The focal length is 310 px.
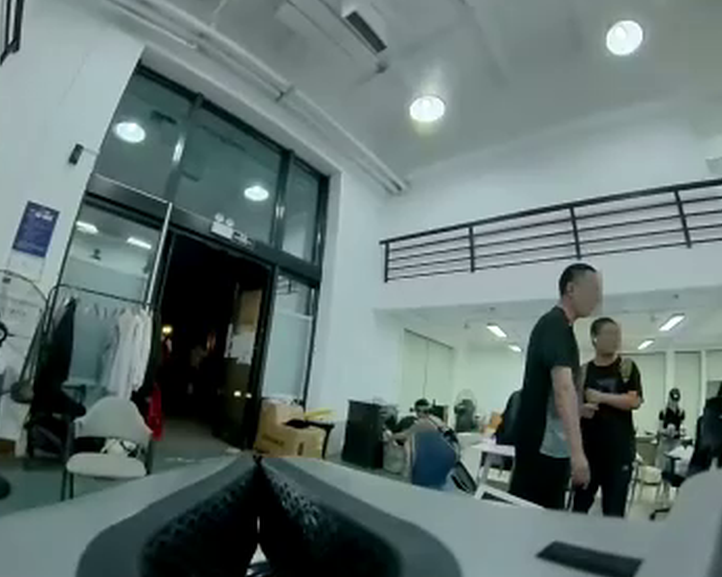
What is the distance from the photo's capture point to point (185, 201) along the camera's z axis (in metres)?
3.486

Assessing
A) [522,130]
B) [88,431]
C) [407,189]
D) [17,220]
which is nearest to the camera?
[88,431]

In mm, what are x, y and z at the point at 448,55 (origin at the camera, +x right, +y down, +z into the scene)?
(1504, -3432, 4369)

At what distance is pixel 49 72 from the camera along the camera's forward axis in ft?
5.927

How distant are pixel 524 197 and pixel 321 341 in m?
4.103

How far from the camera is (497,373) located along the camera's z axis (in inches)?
313.09

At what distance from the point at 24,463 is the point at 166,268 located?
2443 mm

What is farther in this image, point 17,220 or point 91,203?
point 91,203

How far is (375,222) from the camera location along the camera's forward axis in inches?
257.51

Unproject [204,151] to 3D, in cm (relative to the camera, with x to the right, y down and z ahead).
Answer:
(-203.0, -193.8, 378.6)

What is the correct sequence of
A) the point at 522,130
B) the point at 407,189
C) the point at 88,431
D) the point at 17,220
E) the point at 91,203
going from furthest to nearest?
the point at 407,189
the point at 522,130
the point at 91,203
the point at 17,220
the point at 88,431

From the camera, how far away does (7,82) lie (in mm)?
1457

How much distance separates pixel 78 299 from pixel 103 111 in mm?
2048

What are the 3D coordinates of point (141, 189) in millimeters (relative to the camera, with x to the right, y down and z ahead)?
(-2445, -1218, 2981)

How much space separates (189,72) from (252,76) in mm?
871

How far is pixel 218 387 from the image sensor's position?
4396 millimetres

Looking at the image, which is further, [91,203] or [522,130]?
[522,130]

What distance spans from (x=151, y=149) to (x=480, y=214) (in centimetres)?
519.2

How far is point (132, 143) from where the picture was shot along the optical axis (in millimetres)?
2914

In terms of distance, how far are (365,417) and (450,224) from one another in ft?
11.916

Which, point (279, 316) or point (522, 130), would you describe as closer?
point (279, 316)

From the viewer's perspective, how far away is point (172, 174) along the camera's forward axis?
3.325m

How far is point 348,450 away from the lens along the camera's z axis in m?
4.616
